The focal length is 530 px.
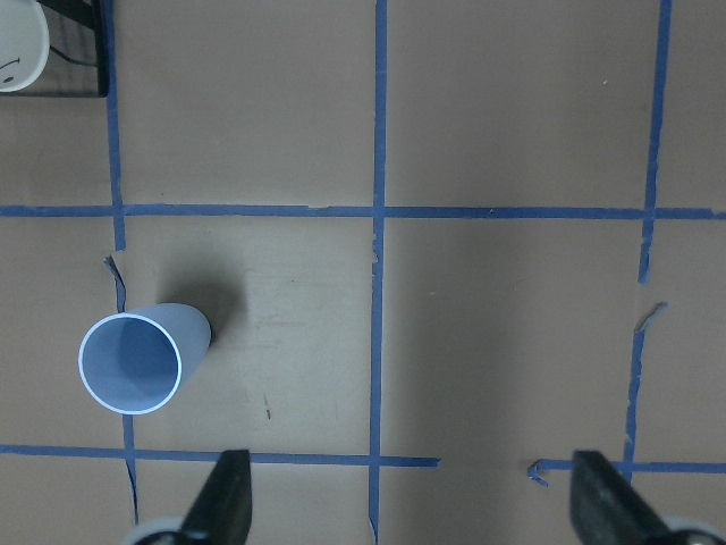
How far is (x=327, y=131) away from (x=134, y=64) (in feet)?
0.595

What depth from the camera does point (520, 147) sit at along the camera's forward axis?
464mm

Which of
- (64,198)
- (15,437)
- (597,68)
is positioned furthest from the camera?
(15,437)

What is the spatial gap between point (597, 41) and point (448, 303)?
0.260m

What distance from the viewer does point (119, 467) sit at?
519 mm

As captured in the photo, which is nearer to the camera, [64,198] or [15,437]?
[64,198]

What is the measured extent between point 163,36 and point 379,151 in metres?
0.215

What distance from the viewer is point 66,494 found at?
524 mm

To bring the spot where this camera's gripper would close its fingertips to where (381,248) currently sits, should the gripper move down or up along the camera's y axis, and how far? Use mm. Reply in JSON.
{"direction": "up", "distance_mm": 82}

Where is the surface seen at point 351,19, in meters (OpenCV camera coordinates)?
(-0.013, -0.221, 0.455)

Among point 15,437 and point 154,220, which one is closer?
point 154,220

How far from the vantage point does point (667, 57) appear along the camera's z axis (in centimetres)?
45.0

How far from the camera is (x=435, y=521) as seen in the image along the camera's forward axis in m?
0.513

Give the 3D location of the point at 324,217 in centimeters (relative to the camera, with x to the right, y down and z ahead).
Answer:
(-3.7, -5.2, 47.9)

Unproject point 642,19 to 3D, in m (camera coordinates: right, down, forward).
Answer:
(0.236, -0.217, 0.447)

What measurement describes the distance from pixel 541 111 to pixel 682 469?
36.0cm

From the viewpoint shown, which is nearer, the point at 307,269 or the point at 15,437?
the point at 307,269

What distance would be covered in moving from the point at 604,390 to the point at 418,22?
14.64 inches

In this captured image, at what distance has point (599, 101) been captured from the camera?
17.98 inches

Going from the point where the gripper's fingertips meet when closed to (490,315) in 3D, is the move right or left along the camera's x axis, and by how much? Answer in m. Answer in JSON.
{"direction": "right", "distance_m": 0.102}

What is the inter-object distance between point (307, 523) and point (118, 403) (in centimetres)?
22.8

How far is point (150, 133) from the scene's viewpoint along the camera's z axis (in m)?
0.475

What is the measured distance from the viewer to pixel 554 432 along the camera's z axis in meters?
0.497

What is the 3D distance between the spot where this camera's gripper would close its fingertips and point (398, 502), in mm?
389

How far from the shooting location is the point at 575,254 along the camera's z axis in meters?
0.475

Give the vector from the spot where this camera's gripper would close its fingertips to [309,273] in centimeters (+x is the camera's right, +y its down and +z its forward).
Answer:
(-6.5, -5.9, 32.6)

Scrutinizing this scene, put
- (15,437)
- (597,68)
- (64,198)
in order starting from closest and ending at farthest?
1. (597,68)
2. (64,198)
3. (15,437)
